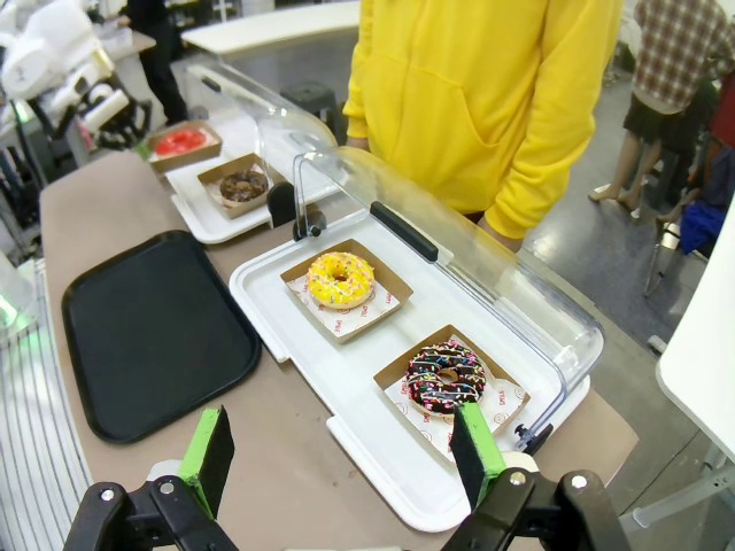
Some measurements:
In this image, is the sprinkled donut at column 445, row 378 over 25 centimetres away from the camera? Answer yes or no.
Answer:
yes
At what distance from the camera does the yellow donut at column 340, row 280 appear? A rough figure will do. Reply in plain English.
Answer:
60 centimetres from the camera.
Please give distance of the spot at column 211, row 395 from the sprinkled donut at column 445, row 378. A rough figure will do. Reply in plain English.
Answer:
Around 30 centimetres.
